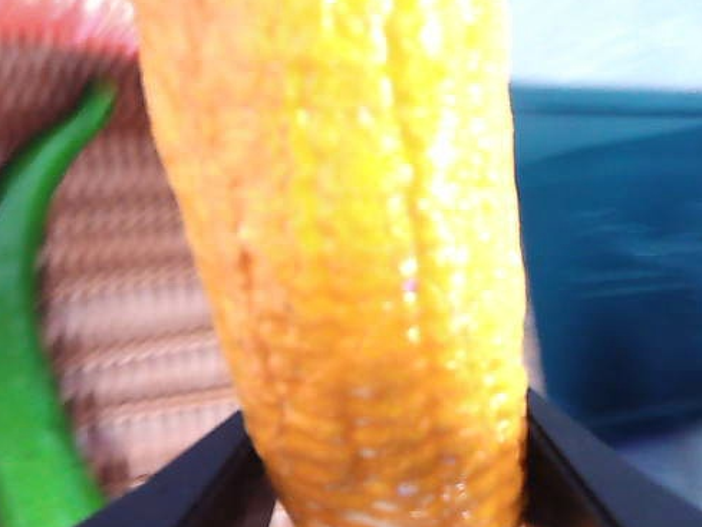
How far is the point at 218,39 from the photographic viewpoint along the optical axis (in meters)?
0.069

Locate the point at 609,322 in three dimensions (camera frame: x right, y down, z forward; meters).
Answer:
(0.119, 0.027, 0.295)

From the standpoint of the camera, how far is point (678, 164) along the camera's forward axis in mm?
318

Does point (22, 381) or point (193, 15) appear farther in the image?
point (22, 381)

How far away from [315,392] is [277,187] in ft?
0.086

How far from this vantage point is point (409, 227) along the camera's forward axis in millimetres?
74

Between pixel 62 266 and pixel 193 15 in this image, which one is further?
pixel 62 266

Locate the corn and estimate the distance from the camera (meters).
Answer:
(359,230), 0.073 meters

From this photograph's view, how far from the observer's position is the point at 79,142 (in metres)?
0.217

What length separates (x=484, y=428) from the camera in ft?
0.280

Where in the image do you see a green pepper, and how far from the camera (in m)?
(20, 389), 0.191 m

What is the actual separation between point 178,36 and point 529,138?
24.2cm

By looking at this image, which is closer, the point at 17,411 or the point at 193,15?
the point at 193,15

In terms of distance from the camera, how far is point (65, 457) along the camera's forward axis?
0.633 ft

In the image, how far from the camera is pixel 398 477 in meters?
0.086

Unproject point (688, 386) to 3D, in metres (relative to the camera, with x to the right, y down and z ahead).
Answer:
(0.162, 0.059, 0.305)

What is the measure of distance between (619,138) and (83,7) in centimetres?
23.8

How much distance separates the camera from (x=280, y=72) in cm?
6.8

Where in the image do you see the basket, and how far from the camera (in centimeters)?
(144,332), 22.4 centimeters
